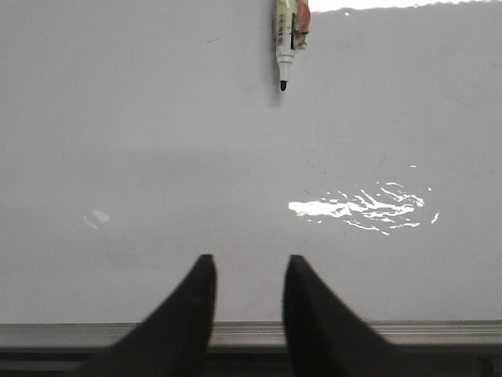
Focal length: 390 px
The lateral correction needed for the board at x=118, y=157 is to the left.
On the wrist cam picture, the uncapped marker is away from where the fingers aim, vertically, by 0.062 meters up.
Laterally, the uncapped marker lies away from the gripper tips by 0.033 meters right.
Along the gripper's pointing direction, the board lies ahead of the fingertips by 0.215 meters.
The uncapped marker appears at a camera distance of 0.298 meters.
